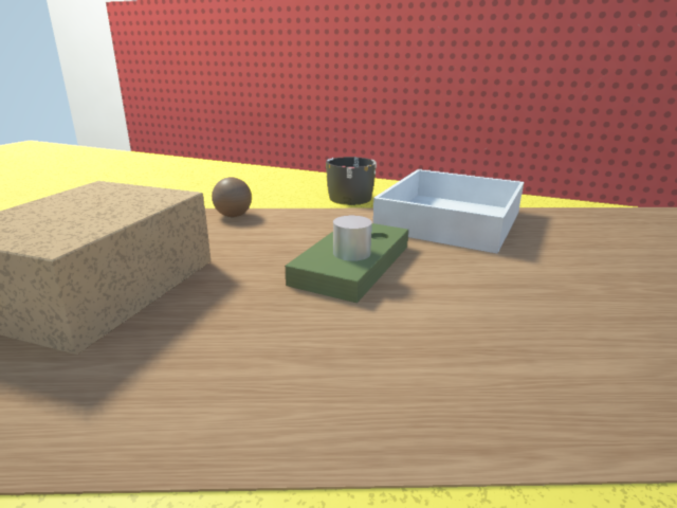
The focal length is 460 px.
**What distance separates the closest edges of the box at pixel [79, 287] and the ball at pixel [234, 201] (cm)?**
8

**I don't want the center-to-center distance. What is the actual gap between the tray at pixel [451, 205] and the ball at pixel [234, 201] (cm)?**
12

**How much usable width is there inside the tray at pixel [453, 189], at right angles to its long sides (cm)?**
11

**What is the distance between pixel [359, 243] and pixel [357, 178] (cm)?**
18

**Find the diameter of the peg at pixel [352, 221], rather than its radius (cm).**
3

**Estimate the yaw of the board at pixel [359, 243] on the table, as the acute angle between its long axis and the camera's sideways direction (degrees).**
64

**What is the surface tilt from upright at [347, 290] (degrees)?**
0

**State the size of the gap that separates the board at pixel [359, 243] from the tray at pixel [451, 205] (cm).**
2

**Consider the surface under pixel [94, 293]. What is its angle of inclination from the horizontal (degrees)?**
90

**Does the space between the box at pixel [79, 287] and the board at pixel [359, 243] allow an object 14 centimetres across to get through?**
no

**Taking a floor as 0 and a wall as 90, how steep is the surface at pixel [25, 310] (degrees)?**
90

